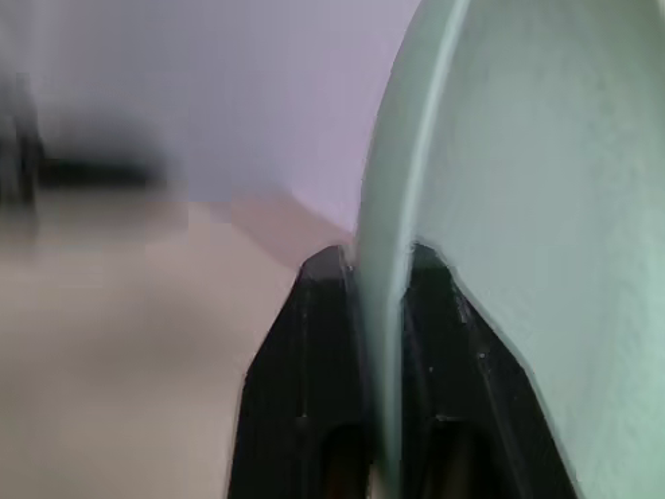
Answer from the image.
Is the point at (x=403, y=69) further back in the scene than the green plate located at (x=547, y=170)? (Y/N)
N.
The point at (x=416, y=54) closer than the point at (x=642, y=210)? (Y/N)
Y.
Give the depth of the point at (x=552, y=32) relative to the camera. Measure in inches.
About 5.4 inches.
Identify the one closer to the camera: the point at (x=361, y=291) or the point at (x=637, y=148).
The point at (x=361, y=291).
How far away does the point at (x=401, y=178) sit from the point where this was shot (inches)?
About 2.7 inches.
